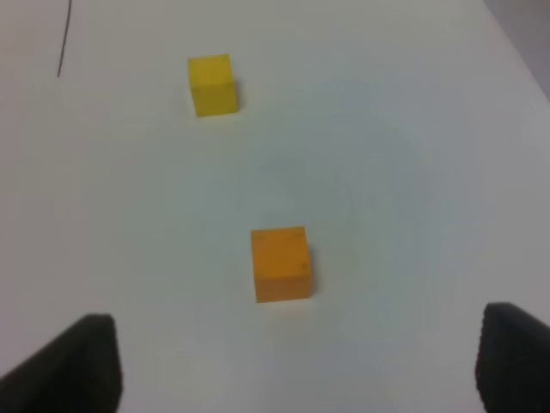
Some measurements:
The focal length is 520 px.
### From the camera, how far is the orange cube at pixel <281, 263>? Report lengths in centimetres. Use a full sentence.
From the viewpoint of this photo, the orange cube at pixel <281, 263> is 35.9 centimetres away.

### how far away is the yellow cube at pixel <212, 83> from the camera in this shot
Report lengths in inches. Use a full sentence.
The camera is separated from the yellow cube at pixel <212, 83> by 18.4 inches.

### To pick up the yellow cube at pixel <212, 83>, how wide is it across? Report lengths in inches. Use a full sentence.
The breadth of the yellow cube at pixel <212, 83> is about 1.5 inches.

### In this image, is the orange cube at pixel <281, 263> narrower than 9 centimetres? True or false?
true

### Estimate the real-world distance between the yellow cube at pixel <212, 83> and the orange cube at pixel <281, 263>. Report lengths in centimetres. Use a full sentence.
Measured point to point, the yellow cube at pixel <212, 83> and the orange cube at pixel <281, 263> are 19.4 centimetres apart.

